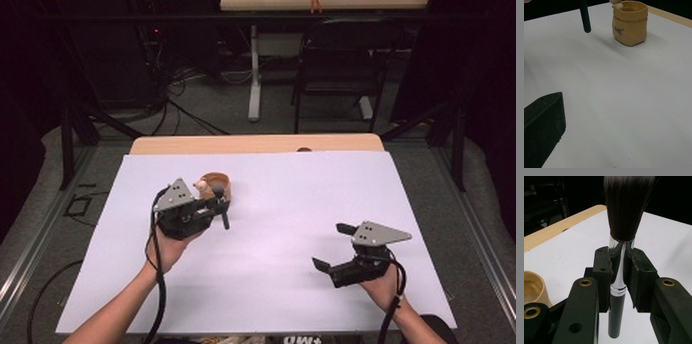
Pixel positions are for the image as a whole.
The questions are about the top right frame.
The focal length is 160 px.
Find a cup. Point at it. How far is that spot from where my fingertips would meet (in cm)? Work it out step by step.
Where the fingertips would meet: at (640, 97), depth ≈ 11.2 cm
Cup: at (630, 23), depth ≈ 32.6 cm
Ahead = object depth - fingertip depth = 32.6 - 11.2 = 21.4 cm
Right of the fingertips ≈ -0.3 cm
Down from the fingertips ≈ -13.9 cm
Total distance = √(ahead² + right² + down²) = √(21.4² + (-0.3)² + (-13.9)²) = 25.5 cm
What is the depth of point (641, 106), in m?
0.235
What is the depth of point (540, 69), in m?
0.307
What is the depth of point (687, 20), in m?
0.523
